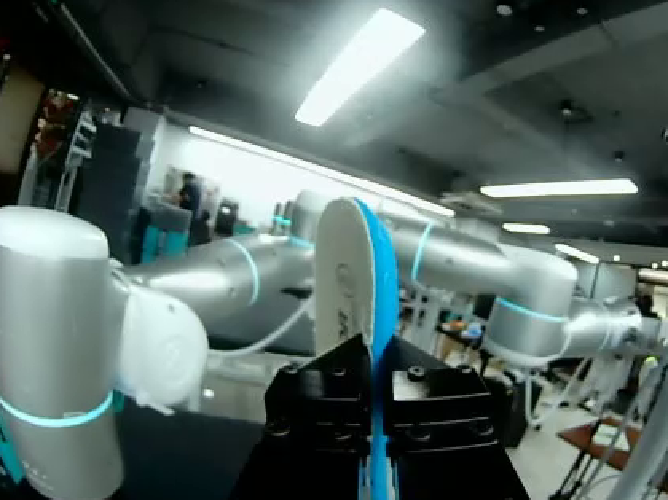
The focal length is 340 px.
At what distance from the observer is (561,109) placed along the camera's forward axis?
2967mm

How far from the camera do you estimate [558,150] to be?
11.590ft

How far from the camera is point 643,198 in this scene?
12.955 feet

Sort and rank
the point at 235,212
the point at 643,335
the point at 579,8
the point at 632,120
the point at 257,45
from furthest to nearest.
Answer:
the point at 235,212 > the point at 257,45 > the point at 632,120 > the point at 579,8 > the point at 643,335

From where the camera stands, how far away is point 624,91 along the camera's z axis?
7.013 ft

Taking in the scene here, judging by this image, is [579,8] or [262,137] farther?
[262,137]

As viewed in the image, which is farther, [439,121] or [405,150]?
[405,150]

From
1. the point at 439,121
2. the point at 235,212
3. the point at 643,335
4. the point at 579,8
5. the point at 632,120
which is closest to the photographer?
the point at 643,335

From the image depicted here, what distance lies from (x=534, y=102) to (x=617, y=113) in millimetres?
1051

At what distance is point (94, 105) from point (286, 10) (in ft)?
14.852

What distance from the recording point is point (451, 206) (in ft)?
19.925

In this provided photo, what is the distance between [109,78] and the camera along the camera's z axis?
396.0 cm

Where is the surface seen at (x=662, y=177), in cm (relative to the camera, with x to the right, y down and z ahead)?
(513.3, -101.1, 332.5)

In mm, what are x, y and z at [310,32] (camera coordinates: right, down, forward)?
(-315, -2262, 3018)

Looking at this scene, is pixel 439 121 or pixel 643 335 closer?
pixel 643 335

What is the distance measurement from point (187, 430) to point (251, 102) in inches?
221.00

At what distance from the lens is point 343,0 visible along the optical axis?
7.467 ft

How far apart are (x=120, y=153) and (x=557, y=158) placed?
4.918m

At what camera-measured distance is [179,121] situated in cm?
519.3

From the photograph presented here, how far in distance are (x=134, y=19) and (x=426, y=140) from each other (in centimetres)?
476.6

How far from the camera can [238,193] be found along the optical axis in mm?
5505

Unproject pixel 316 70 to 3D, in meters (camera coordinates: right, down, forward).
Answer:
(-0.273, -2.259, 3.865)

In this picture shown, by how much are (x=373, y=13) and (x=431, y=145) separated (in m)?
3.911
